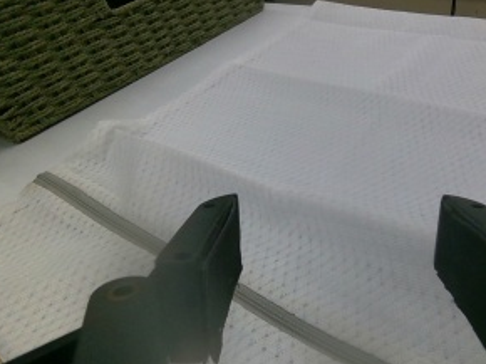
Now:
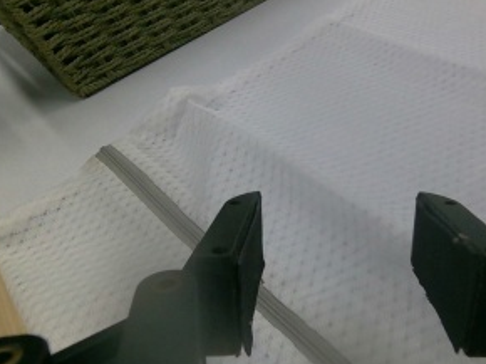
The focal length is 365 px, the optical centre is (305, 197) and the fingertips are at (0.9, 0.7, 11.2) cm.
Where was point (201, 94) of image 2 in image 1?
[127, 126]
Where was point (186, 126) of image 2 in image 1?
[115, 151]
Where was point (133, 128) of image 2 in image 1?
[67, 157]
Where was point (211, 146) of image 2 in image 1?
[138, 162]
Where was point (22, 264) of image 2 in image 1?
out of view
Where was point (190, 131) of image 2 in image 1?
[118, 154]
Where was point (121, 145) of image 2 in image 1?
[56, 170]
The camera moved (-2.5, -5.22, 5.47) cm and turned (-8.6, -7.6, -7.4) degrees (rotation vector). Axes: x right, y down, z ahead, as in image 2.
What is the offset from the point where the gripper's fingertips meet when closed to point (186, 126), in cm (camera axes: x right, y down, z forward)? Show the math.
Match in image 1: (115, 151)
Lens distortion: small
Corrected for the turn = (115, 151) rotated by (8.6, 7.6, 7.4) degrees = (178, 77)
Disparity in y = 77 - 126 = -49 px
Pixels from centre = 77 - 197 = -120 px
Depth = (focal length * move down - pixels from centre * move ahead) / disparity = (365 * (-5.22) - (-120) * 5.47) / (-49) = (-1905.3 - (-656.4)) / (-49) = -1248.9 / (-49) = 25.5 cm
Right of the camera = (x - centre x) * depth / focal length = (186 - 305) * 25.5 / 365 = -8.3 cm
Down from the camera = (y - centre y) * depth / focal length = (126 - 197) * 25.5 / 365 = -5.0 cm
From the fingertips = (right, down, depth) - fingertips = (-8.3, -5.0, 25.5) - (0.9, 0.7, 11.2) = (-9.2, -5.7, 14.3) cm
Is that point where the fingertips would close? no
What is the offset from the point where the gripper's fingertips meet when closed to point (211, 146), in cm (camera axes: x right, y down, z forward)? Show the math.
Match in image 1: (138, 162)
Lens distortion: small
Corrected for the turn = (138, 162) rotated by (8.6, 7.6, 7.4) degrees = (199, 91)
Disparity in y = 91 - 146 = -55 px
Pixels from centre = 91 - 197 = -106 px
Depth = (focal length * move down - pixels from centre * move ahead) / disparity = (365 * (-5.22) - (-106) * 5.47) / (-55) = (-1905.3 - (-579.82)) / (-55) = -1325.48 / (-55) = 24.1 cm
Right of the camera = (x - centre x) * depth / focal length = (211 - 305) * 24.1 / 365 = -6.2 cm
Down from the camera = (y - centre y) * depth / focal length = (146 - 197) * 24.1 / 365 = -3.4 cm
From the fingertips = (right, down, depth) - fingertips = (-6.2, -3.4, 24.1) - (0.9, 0.7, 11.2) = (-7.1, -4.1, 12.9) cm
Is that point where the fingertips would close? no
